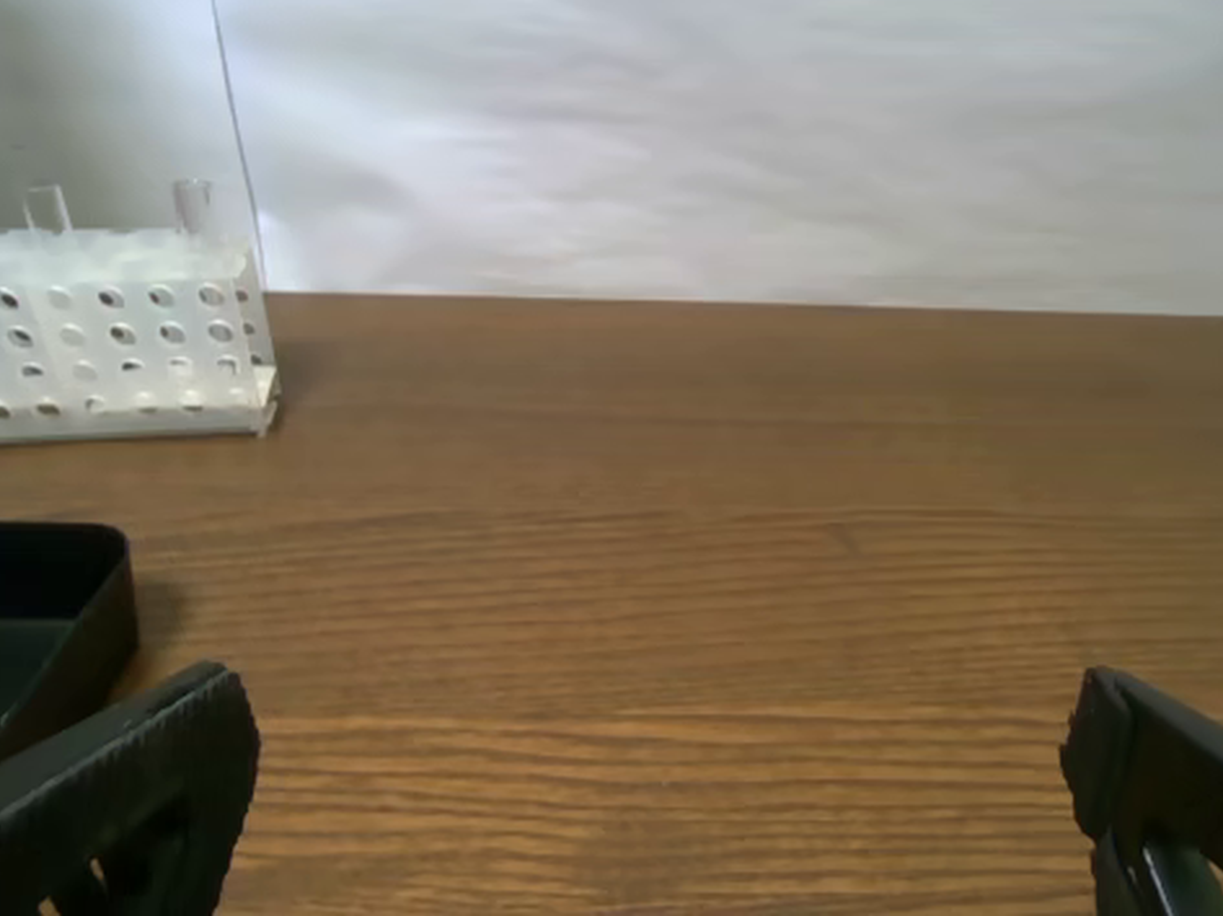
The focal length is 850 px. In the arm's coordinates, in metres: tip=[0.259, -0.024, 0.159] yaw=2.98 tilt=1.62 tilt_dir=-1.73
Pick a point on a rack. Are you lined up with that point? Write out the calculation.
Rack: pixel (58, 335)
Spot straight below the gripper: below the picture
Offset right in the picture ≈ -0.305 m
Offset up in the picture ≈ 0.286 m
Picture right, in the arm's axes = (cos(yaw), sin(yaw)) = (cos(2.98), sin(2.98)) = (-0.987, 0.161)
Picture up, in the arm's axes = (-sin(yaw), cos(yaw)) = (-0.161, -0.987)
Move = offset right * picture right + offset up * picture up = -0.305 * (-0.987, 0.161) + 0.286 * (-0.161, -0.987) = (0.255, -0.331) m
New position = tip + move = (0.259, -0.024) + (0.255, -0.331) = (0.514, -0.355) m
Distance to move = sqrt(0.255^2 + (-0.331)^2) = 0.418 m
Lined up (within 0.02 m)? 0.418 >= 0.02, so no
